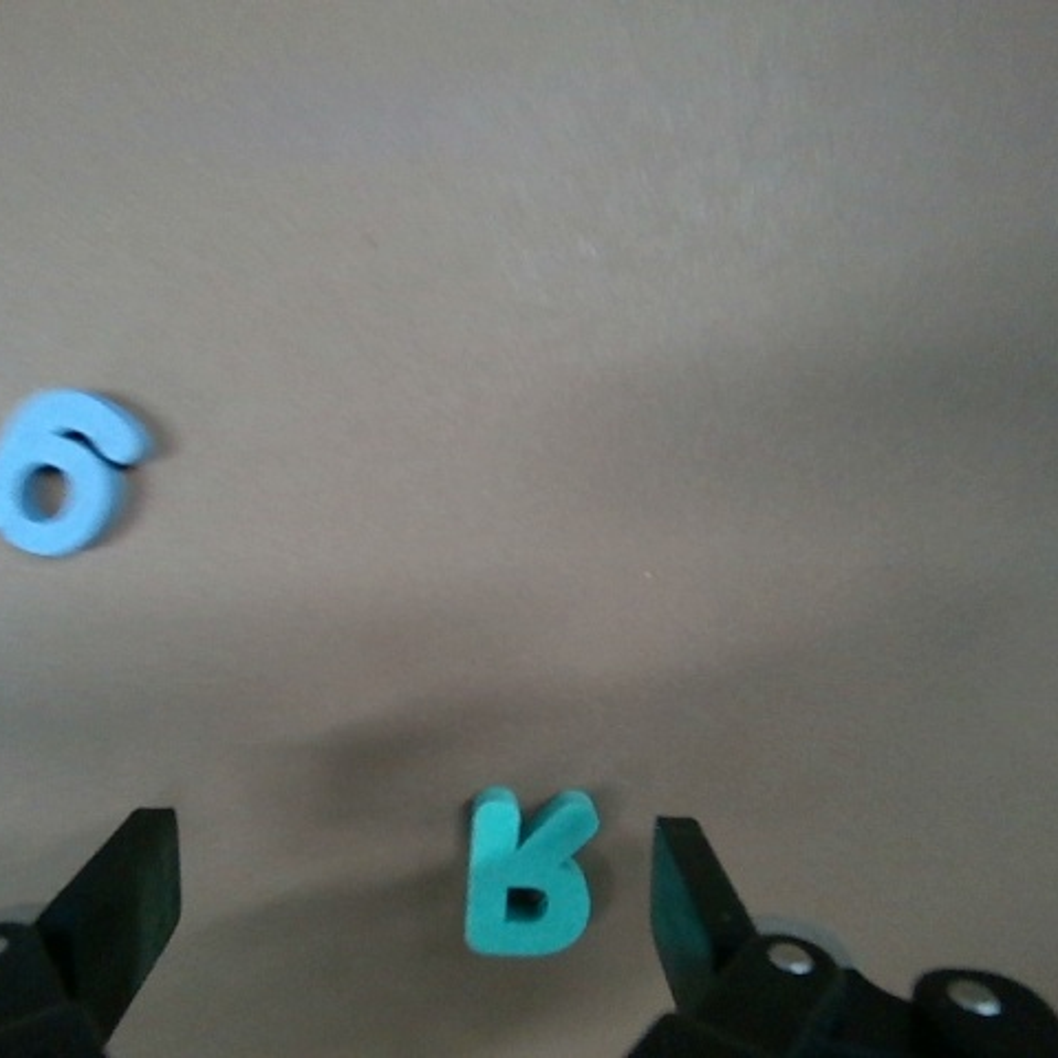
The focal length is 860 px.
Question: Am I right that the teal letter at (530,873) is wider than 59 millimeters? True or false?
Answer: False.

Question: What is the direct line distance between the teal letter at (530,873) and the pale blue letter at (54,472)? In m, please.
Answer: Around 0.124 meters.

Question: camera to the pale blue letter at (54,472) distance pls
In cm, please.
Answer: Around 16.7 centimeters.

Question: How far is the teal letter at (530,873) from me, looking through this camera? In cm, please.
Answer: Around 17.4 centimeters.

